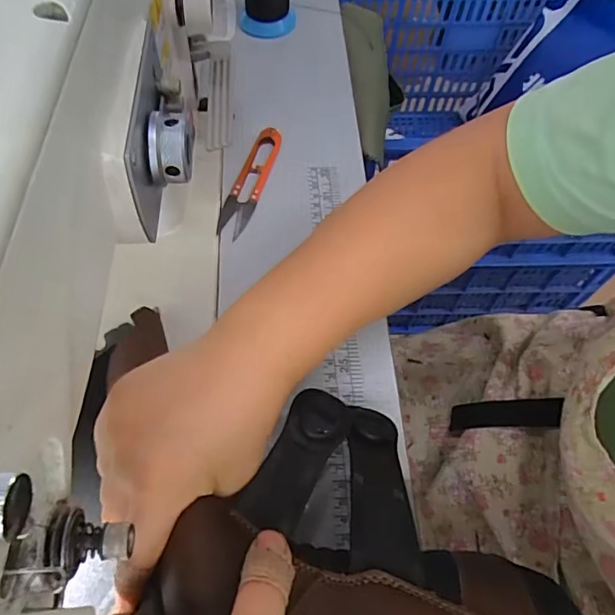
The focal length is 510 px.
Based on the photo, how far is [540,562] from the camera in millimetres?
453

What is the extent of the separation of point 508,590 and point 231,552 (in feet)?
0.429

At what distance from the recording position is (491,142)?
303 mm

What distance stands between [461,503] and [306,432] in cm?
29.2

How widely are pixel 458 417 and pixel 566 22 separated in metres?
0.772

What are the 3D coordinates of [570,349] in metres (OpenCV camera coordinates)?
(0.241, 0.038, 0.482)

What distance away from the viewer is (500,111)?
31.6cm

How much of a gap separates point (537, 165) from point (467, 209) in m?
0.044

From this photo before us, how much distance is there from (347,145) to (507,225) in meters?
0.460

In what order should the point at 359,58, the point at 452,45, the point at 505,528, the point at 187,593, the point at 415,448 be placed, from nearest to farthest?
the point at 187,593
the point at 505,528
the point at 415,448
the point at 359,58
the point at 452,45

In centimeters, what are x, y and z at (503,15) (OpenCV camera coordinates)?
(38.8, -58.2, 100.4)

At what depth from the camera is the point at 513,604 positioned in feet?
0.789

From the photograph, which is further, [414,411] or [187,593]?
[414,411]

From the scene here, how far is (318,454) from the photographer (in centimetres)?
28.3

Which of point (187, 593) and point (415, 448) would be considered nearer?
point (187, 593)

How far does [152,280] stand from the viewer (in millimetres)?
368

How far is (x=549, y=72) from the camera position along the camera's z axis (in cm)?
93.4

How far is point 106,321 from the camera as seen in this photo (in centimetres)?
35.3

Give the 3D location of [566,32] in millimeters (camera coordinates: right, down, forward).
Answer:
(455, -486, 897)

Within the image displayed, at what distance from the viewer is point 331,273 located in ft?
0.896

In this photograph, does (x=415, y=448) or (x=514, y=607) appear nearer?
(x=514, y=607)

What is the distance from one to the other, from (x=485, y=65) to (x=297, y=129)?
60.7 cm

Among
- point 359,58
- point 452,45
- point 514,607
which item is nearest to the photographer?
point 514,607
